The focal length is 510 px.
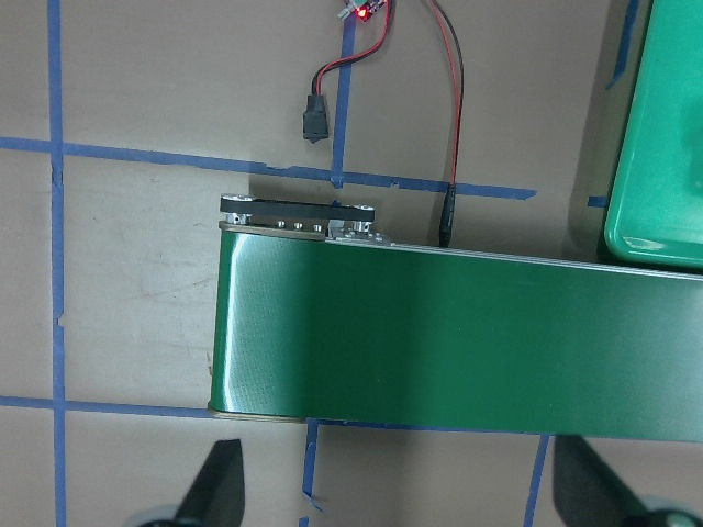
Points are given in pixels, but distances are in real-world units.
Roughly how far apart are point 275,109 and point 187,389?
273mm

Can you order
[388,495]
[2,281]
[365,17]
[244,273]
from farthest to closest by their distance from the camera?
[388,495], [2,281], [365,17], [244,273]

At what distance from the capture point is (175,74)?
1.397 feet

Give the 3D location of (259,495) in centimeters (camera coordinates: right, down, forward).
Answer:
(-9.6, 23.3, 51.5)

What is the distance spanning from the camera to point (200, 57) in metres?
0.425

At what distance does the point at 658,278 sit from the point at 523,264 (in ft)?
0.391

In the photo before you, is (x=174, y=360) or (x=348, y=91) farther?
(x=174, y=360)

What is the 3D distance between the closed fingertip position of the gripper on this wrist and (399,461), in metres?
0.387

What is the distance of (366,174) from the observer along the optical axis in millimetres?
456

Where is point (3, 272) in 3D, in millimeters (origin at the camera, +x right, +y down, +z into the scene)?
(-311, 6, 450)

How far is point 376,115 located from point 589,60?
19.5 centimetres

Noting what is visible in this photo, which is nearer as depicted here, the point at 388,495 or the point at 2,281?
the point at 2,281

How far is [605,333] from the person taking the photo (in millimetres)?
426

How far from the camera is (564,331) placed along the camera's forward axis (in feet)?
1.384

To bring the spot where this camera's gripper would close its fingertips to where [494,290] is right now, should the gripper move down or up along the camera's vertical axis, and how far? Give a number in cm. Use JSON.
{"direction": "up", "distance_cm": 3.7}

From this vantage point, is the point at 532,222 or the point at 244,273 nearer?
the point at 244,273

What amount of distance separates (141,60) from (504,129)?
12.48 inches

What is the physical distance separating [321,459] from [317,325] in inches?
7.21

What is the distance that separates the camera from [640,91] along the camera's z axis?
17.21 inches

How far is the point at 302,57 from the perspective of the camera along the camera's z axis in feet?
1.413

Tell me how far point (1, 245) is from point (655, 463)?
679mm

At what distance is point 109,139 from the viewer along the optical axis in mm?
433

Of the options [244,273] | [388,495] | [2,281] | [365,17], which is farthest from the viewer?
[388,495]

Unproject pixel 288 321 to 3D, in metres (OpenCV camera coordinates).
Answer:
(-0.052, 0.044, 0.400)

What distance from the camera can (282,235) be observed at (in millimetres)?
389

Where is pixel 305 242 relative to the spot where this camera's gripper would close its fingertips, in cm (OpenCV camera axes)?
(-5.0, -7.5, 22.9)

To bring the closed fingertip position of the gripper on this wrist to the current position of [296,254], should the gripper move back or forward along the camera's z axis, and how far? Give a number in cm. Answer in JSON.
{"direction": "forward", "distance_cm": 23.1}
